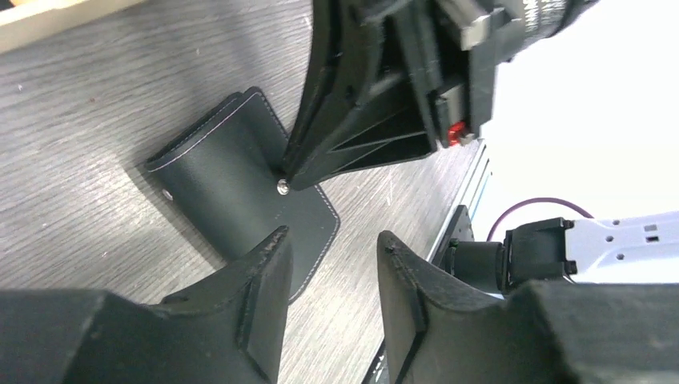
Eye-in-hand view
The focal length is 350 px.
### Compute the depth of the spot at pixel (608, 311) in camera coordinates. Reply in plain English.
In camera coordinates, the spot at pixel (608, 311) has a depth of 1.3 inches.

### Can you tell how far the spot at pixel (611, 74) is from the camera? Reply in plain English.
The spot at pixel (611, 74) appears at a camera distance of 20.1 inches.

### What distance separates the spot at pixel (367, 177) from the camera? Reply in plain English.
The spot at pixel (367, 177) lies at roughly 12.1 inches from the camera.

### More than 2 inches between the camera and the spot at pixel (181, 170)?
yes

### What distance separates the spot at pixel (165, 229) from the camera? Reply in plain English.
The spot at pixel (165, 229) appears at a camera distance of 6.4 inches.

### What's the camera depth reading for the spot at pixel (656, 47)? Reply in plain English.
Judging by eye, the spot at pixel (656, 47) is 18.6 inches from the camera.

